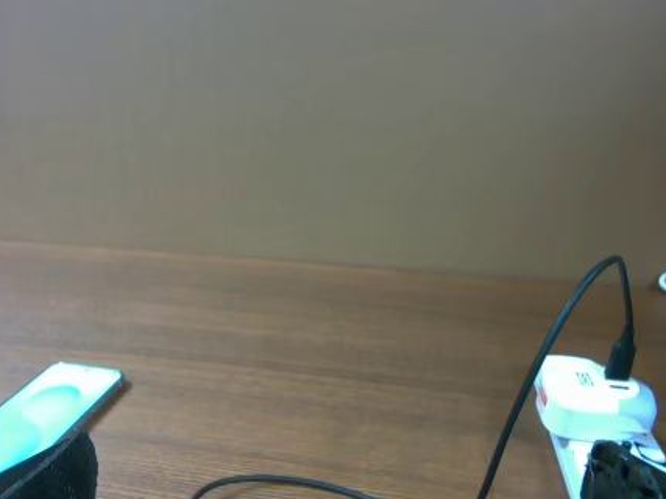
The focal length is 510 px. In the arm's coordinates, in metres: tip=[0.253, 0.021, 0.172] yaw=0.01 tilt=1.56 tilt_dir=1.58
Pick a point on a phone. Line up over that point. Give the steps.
Phone: pixel (50, 407)
Spot straight below the gripper: below the image
Gap right in the image: about -0.212 m
Gap up in the image: about 0.222 m
Image right, in the arm's axes = (cos(yaw), sin(yaw)) = (cos(0.01), sin(0.01)) = (1.000, 0.010)
Image up, in the arm's axes = (-sin(yaw), cos(yaw)) = (-0.010, 1.000)
Move = gap right * image right + gap up * image up = -0.212 * (1.000, 0.010) + 0.222 * (-0.010, 1.000) = (-0.214, 0.220) m
Target = tip + move = (0.253, 0.021) + (-0.214, 0.220) = (0.039, 0.241) m
Distance to move = sqrt((-0.214)^2 + 0.220^2) = 0.307 m
Lined up before the move (within 0.02 m)? 0.307 >= 0.02, so no
